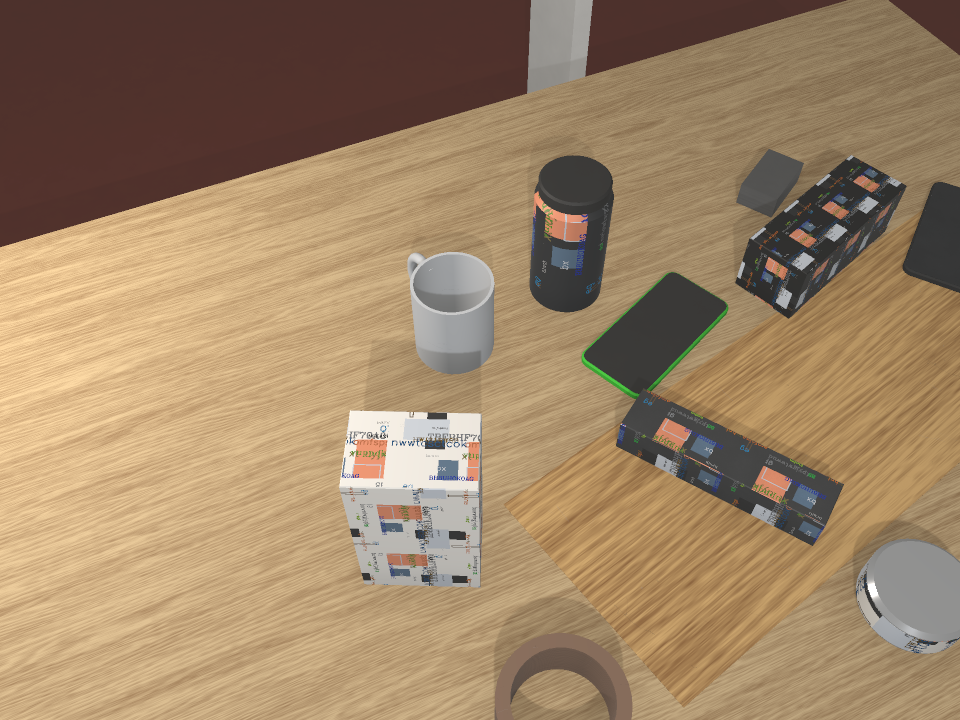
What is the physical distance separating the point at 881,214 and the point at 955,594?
0.403m

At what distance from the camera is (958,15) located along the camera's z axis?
8.967 ft

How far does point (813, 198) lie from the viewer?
932mm

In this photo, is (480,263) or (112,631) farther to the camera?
(480,263)

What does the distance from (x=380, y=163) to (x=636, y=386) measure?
41.9 centimetres

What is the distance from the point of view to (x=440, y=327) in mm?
830

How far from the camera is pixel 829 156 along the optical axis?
1072 mm

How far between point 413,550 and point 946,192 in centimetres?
73.4

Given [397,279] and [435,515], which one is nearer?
[435,515]

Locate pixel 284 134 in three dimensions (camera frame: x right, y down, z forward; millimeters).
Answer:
(-516, -596, 2423)

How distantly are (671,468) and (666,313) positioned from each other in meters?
0.181

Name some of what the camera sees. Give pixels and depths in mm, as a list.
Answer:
- jar [570,232]: 834 mm
- block [769,182]: 1006 mm

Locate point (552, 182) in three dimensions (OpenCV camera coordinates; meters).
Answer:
(0.065, -0.160, 0.827)

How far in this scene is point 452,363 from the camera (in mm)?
871

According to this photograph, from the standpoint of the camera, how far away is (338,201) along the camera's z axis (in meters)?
1.031

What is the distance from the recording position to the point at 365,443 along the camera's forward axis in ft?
2.121

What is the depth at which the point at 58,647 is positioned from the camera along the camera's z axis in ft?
2.382

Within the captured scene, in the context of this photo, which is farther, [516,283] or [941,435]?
[516,283]
